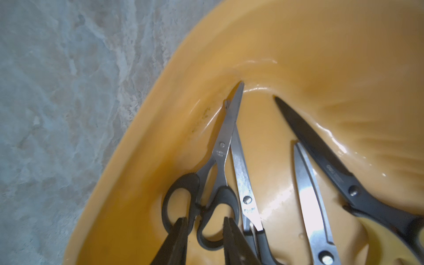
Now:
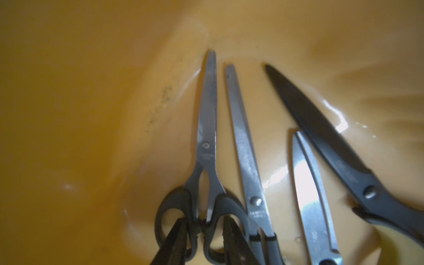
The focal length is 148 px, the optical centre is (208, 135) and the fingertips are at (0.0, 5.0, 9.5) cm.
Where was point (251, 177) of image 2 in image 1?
[243, 179]
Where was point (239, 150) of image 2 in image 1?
[234, 159]
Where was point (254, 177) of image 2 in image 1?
[245, 180]
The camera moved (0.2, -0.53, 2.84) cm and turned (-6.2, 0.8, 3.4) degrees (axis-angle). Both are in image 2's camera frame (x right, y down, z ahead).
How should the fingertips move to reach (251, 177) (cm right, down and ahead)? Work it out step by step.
Same point in image 1: (243, 179)
Lens distortion: small
Corrected for the turn = (243, 179) rotated by (6.2, -0.8, -3.4) degrees = (242, 160)
Shift in y = 160 - 177 = -17 px
Pixels from centre = 160 - 135 = 25 px
Depth = (focal length · move down - pixels from centre · move ahead) / shift = (148 · (-0.53) - 25 · 2.84) / (-17) = (-78.44 - 71) / (-17) = -149.44 / (-17) = 8.8 cm
Right of the camera ≈ 2.5 cm
Down from the camera ≈ 2.3 cm
Offset = (right, down, depth) - fingertips = (2.5, 2.3, 8.8) - (0.0, 5.0, 9.5) = (2.5, -2.7, -0.7) cm
Would the fingertips close on that exact spot? no
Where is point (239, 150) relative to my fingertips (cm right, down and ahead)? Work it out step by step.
Same point in image 1: (234, 159)
Lens distortion: small
Corrected for the turn = (234, 159) rotated by (6.2, -0.8, -3.4) degrees = (232, 141)
Shift in y = 141 - 150 = -9 px, too small to triangulate
Depth ≈ 9.4 cm
Right of the camera = (x - centre x) · depth / focal length = (239 - 208) · 9.4 / 148 = 2.0 cm
Down from the camera = (y - centre y) · depth / focal length = (150 - 135) · 9.4 / 148 = 1.0 cm
Offset = (right, down, depth) - fingertips = (2.0, 1.0, 9.4) - (0.0, 5.0, 9.5) = (2.0, -4.0, -0.1) cm
Would the fingertips close on that exact spot? no
